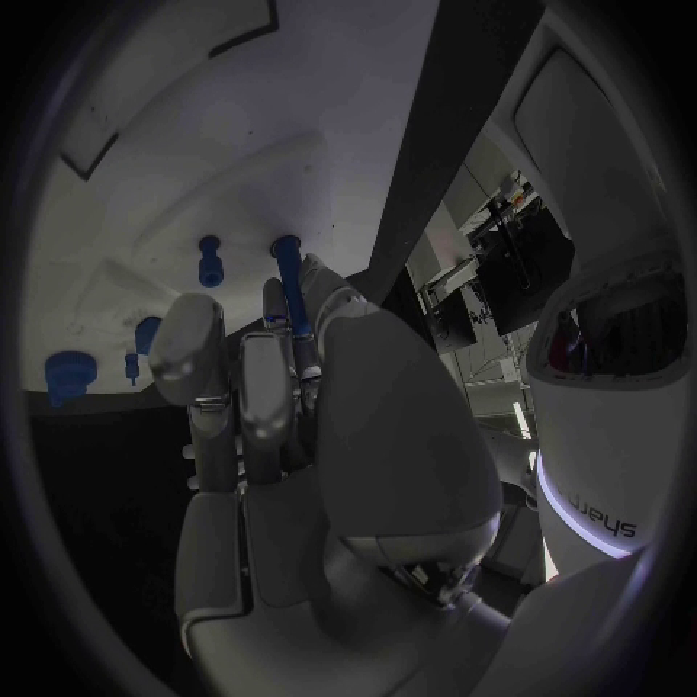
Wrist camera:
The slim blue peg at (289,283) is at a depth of 13 cm.
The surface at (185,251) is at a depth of 8 cm.
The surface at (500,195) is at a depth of 62 cm.
